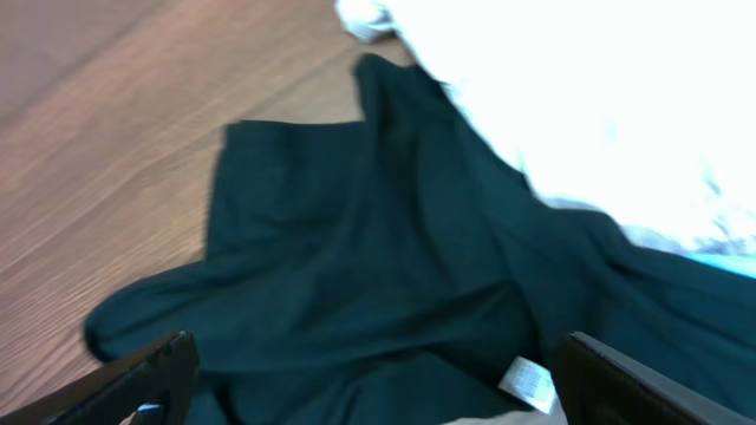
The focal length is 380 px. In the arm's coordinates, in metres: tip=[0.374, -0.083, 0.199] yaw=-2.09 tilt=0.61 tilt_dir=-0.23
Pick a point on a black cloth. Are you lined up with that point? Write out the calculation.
Black cloth: pixel (392, 273)
Spot straight below the gripper: (426, 297)
Offset right in the picture ≈ -0.026 m
Offset up in the picture ≈ 0.017 m
Picture right, in the arm's axes = (cos(yaw), sin(yaw)) = (cos(-2.09), sin(-2.09)) = (-0.496, -0.868)
Picture up, in the arm's axes = (-sin(yaw), cos(yaw)) = (0.868, -0.496)
Move = offset right × picture right + offset up × picture up = -0.026 × (-0.496, -0.868) + 0.017 × (0.868, -0.496) = (0.028, 0.014) m
Target = tip + move = (0.374, -0.083) + (0.028, 0.014) = (0.402, -0.069) m
Distance to move = √(0.028² + 0.014²) = 0.031 m
Lined up (within 0.02 m)? 0.031 ≥ 0.02, so no
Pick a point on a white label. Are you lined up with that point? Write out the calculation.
White label: pixel (526, 383)
Spot straight below the gripper: (426, 297)
Offset right in the picture ≈ 0.067 m
Offset up in the picture ≈ -0.055 m
Picture right, in the arm's axes = (cos(yaw), sin(yaw)) = (cos(-2.09), sin(-2.09)) = (-0.496, -0.868)
Picture up, in the arm's axes = (-sin(yaw), cos(yaw)) = (0.868, -0.496)
Move = offset right × picture right + offset up × picture up = 0.067 × (-0.496, -0.868) + (-0.055) × (0.868, -0.496) = (-0.081, -0.031) m
Target = tip + move = (0.374, -0.083) + (-0.081, -0.031) = (0.293, -0.114) m
Distance to move = √((-0.081)² + (-0.031)²) = 0.087 m
Lined up (within 0.02 m)? 0.087 ≥ 0.02, so no
